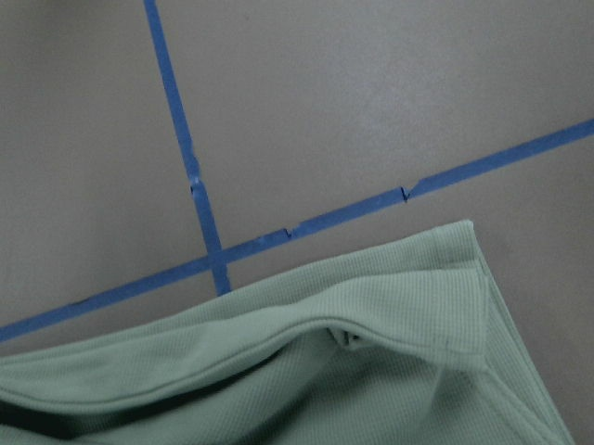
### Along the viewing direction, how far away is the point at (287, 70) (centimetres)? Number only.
31

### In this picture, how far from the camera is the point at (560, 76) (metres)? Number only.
0.28

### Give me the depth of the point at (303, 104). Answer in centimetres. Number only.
30

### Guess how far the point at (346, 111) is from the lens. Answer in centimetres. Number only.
29

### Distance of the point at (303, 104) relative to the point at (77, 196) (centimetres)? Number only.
17

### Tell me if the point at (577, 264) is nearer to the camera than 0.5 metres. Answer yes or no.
Yes

